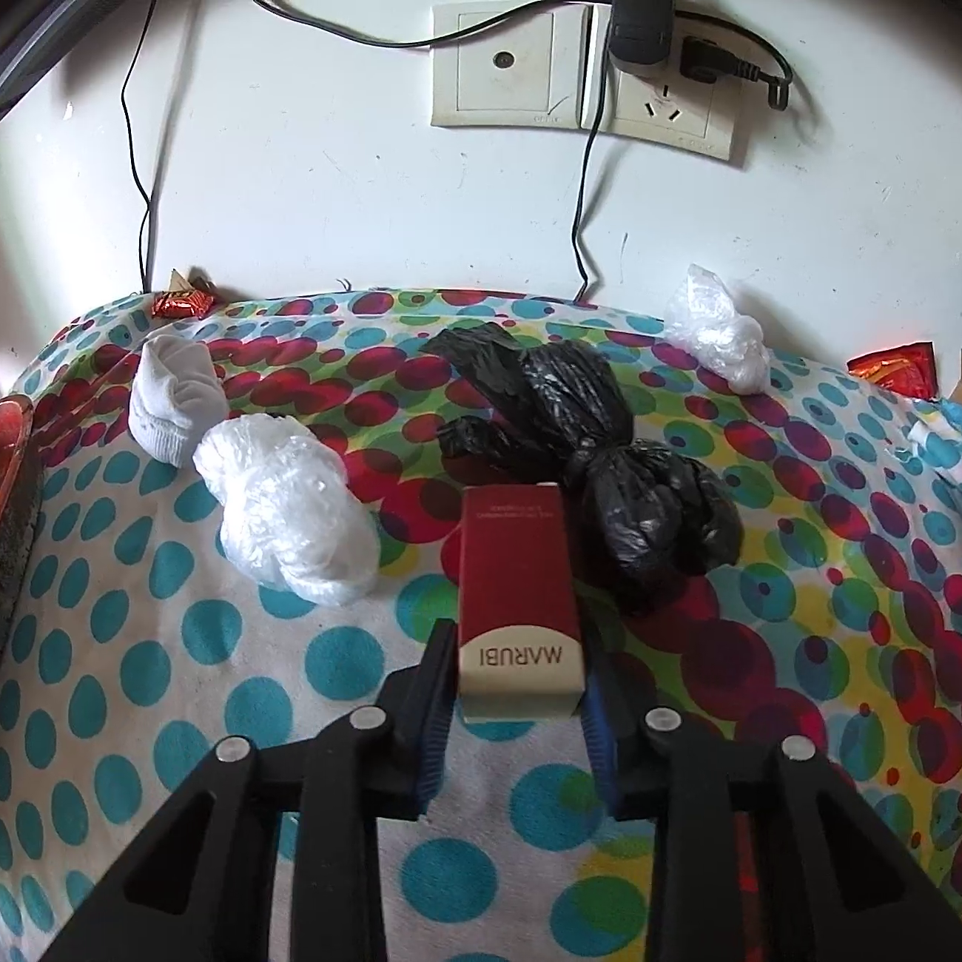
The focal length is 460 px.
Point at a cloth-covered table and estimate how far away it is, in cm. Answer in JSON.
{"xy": [152, 667], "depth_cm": 11.3}
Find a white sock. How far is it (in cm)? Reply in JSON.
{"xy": [175, 404], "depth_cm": 13.7}
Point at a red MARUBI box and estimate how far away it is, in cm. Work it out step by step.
Position in the image: (516, 585)
Endpoints: (458, 603), (575, 602)
Span in the image = sqrt((575 - 458)^2 + (603 - 602)^2) = 117 px
Real span: about 2.8 cm
Distance = focal length * real span / span in the image = 460 * 2.8 / 117 = 11.0 cm
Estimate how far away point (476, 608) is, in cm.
10.6
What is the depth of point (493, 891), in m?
0.09
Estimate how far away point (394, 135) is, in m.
0.20
